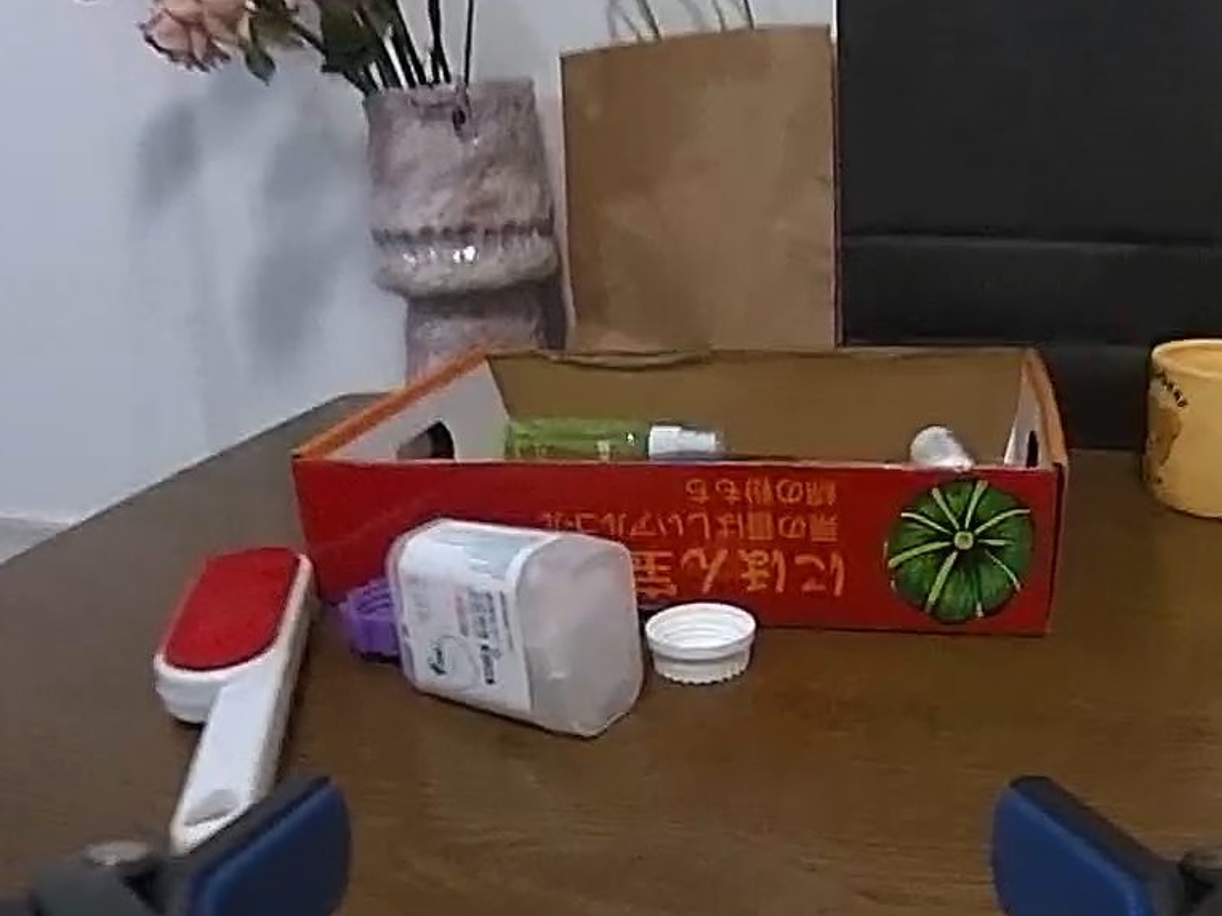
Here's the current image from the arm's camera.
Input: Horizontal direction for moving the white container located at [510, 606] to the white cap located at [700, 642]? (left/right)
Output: right
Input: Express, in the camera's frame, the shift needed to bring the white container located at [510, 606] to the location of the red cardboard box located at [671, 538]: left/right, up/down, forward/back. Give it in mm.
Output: right: 53 / up: 21 / forward: 85
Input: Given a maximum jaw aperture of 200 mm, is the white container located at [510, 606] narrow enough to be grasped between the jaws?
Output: yes
